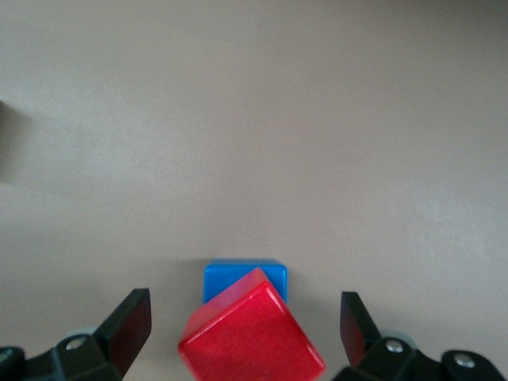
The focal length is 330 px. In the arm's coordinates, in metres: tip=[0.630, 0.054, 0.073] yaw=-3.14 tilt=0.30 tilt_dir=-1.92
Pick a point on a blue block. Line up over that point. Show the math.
Blue block: pixel (221, 279)
Spot straight below the gripper: (249, 299)
Offset right in the image: about -0.015 m
Offset up in the image: about 0.006 m
Image right, in the arm's axes = (cos(yaw), sin(yaw)) = (cos(-3.14), sin(-3.14)) = (-1.000, -0.002)
Image up, in the arm's axes = (-sin(yaw), cos(yaw)) = (0.002, -1.000)
Move = offset right * image right + offset up * image up = -0.015 * (-1.000, -0.002) + 0.006 * (0.002, -1.000) = (0.015, -0.006) m
Goal = tip + move = (0.630, 0.054) + (0.015, -0.006) = (0.645, 0.048) m
Distance to move = sqrt(0.015^2 + (-0.006)^2) = 0.016 m
Lined up before moving (within 0.02 m)? 0.016 < 0.02, so yes
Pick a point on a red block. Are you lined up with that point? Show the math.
Red block: pixel (251, 337)
Spot straight below the gripper: (249, 299)
Offset right in the image: about 0.000 m
Offset up in the image: about -0.014 m
Image right, in the arm's axes = (cos(yaw), sin(yaw)) = (cos(-3.14), sin(-3.14)) = (-1.000, -0.002)
Image up, in the arm's axes = (-sin(yaw), cos(yaw)) = (0.002, -1.000)
Move = offset right * image right + offset up * image up = 0.000 * (-1.000, -0.002) + (-0.014) * (0.002, -1.000) = (0.000, 0.014) m
Goal = tip + move = (0.630, 0.054) + (0.000, 0.014) = (0.630, 0.068) m
Distance to move = sqrt(0.000^2 + 0.014^2) = 0.014 m
Lined up (within 0.02 m)? 0.014 < 0.02, so yes
